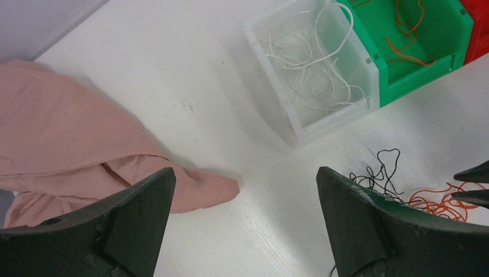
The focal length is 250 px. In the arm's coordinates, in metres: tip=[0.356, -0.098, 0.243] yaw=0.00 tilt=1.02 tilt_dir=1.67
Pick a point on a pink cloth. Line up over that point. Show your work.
Pink cloth: at (78, 152)
Where the gripper would land: (270, 170)
Error right in the picture ~ -0.275 m
Error up in the picture ~ 0.029 m
Picture right, in the arm's axes = (cos(yaw), sin(yaw)) = (cos(0.00), sin(0.00)) = (1.000, 0.000)
Picture up, in the arm's axes = (-sin(yaw), cos(yaw)) = (0.000, 1.000)
Move = error right * picture right + error up * picture up = -0.275 * (1.000, 0.000) + 0.029 * (0.000, 1.000) = (-0.275, 0.029) m
Target = tip + move = (0.356, -0.098) + (-0.275, 0.029) = (0.081, -0.069) m
Distance to move = sqrt((-0.275)**2 + 0.029**2) = 0.277 m
Lined up to begin with (within 0.02 m)? 0.277 >= 0.02, so no
